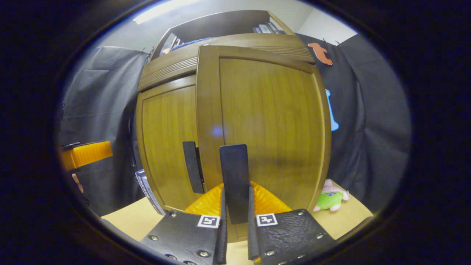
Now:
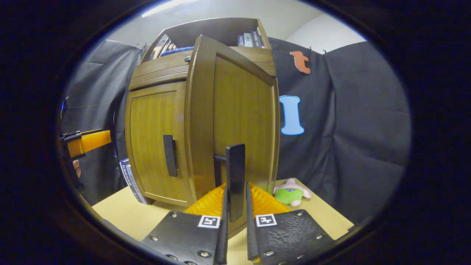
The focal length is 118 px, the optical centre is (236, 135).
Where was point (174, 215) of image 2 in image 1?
on the gripper
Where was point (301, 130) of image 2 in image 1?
[337, 125]
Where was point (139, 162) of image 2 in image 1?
[155, 172]
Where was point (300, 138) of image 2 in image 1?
[335, 135]
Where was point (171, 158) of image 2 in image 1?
[194, 170]
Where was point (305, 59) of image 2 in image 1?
[324, 51]
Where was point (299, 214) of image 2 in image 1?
on the gripper
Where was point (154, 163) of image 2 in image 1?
[174, 174]
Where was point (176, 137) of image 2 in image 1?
[199, 142]
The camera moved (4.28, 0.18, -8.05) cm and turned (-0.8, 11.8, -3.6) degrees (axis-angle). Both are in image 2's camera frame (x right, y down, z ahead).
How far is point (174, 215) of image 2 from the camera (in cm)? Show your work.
Same point in image 1: it moves with the camera, so can't triangulate
Estimated depth ≈ 6.0 cm
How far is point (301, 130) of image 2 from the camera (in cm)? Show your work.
Same point in image 1: (337, 125)
Lens distortion: too large to triangulate
Estimated depth ≈ 74.2 cm
